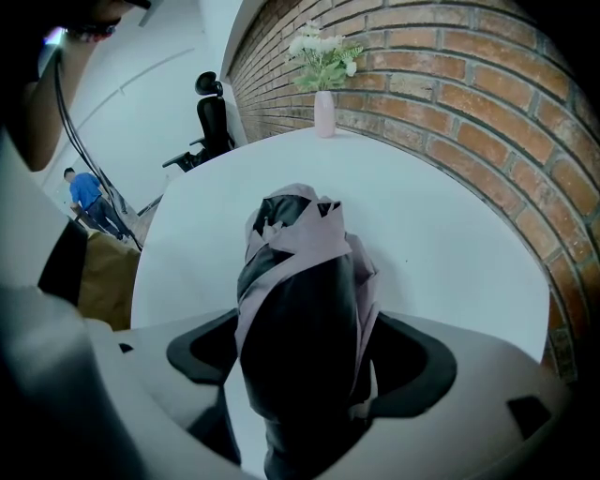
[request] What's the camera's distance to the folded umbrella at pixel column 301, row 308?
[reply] Approximately 7.4 cm
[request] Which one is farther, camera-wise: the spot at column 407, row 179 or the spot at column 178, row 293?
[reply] The spot at column 407, row 179
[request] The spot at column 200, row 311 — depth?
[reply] Approximately 11.8 cm
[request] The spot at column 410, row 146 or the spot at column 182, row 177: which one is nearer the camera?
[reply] The spot at column 410, row 146
